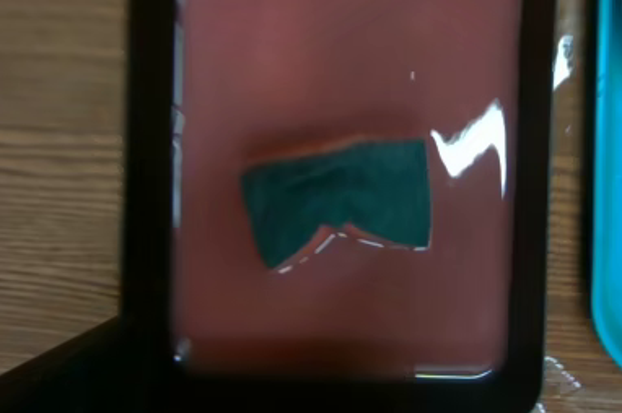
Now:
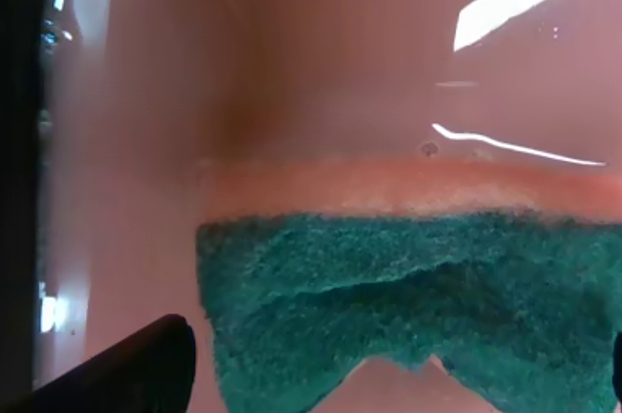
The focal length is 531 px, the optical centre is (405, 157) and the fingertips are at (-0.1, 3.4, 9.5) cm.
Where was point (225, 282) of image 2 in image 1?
[253, 190]
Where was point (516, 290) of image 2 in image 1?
[372, 171]
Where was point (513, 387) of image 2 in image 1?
[378, 217]
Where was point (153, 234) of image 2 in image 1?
[220, 188]
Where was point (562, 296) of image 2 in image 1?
[392, 172]
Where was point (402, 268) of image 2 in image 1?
[321, 170]
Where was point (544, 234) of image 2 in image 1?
[379, 147]
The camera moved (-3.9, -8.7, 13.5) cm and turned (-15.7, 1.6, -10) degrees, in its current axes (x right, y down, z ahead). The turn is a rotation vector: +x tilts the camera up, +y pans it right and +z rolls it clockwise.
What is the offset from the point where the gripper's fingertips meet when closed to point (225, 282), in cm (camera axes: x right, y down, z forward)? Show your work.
Same point in image 1: (253, 190)
Lens distortion: small
Without the rotation = (253, 190) rotated by (15.7, -1.6, 10) degrees = (242, 13)
Parallax in y = 13 - 282 = -269 px
Pixels from centre = 13 - 157 = -144 px
Depth = (focal length × move down - pixels from centre × move ahead) / parallax = (531 × (-8.7) - (-144) × 13.5) / (-269) = (-4619.7 - (-1944)) / (-269) = -2675.7 / (-269) = 9.9 cm
Right of the camera = (x - centre x) × depth / focal length = (225 - 405) × 9.9 / 531 = -3.4 cm
Down from the camera = (y - centre y) × depth / focal length = (282 - 157) × 9.9 / 531 = 2.3 cm
From the fingertips = (right, down, depth) - fingertips = (-3.4, 2.3, 9.9) - (-0.1, 3.4, 9.5) = (-3.3, -1.1, 0.4) cm
Would the fingertips close on that exact spot? maybe
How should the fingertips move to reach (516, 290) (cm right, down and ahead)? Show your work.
Same point in image 1: (372, 171)
Lens distortion: small
Without the rotation = (372, 171) rotated by (15.7, -1.6, 10) degrees = (367, 16)
Parallax in y = 16 - 290 = -274 px
Pixels from centre = 16 - 157 = -141 px
Depth = (focal length × move down - pixels from centre × move ahead) / parallax = (531 × (-8.7) - (-141) × 13.5) / (-274) = (-4619.7 - (-1903.5)) / (-274) = -2716.2 / (-274) = 9.9 cm
Right of the camera = (x - centre x) × depth / focal length = (516 - 405) × 9.9 / 531 = 2.1 cm
Down from the camera = (y - centre y) × depth / focal length = (290 - 157) × 9.9 / 531 = 2.5 cm
From the fingertips = (right, down, depth) - fingertips = (2.1, 2.5, 9.9) - (-0.1, 3.4, 9.5) = (2.2, -0.9, 0.4) cm
Would the fingertips close on that exact spot? maybe
